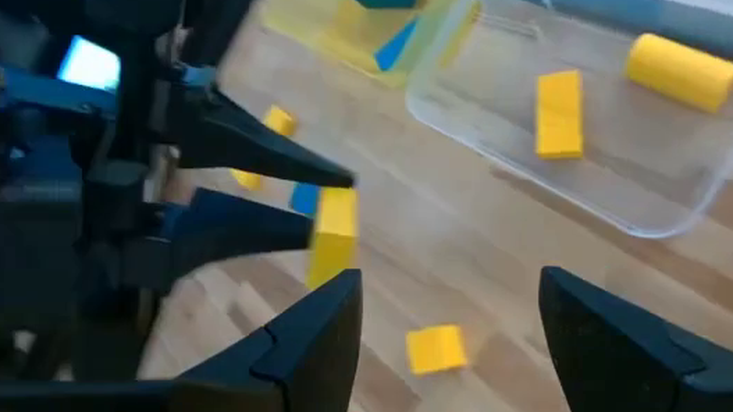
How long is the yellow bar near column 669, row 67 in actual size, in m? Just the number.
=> 0.063
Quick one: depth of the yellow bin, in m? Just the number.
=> 0.519
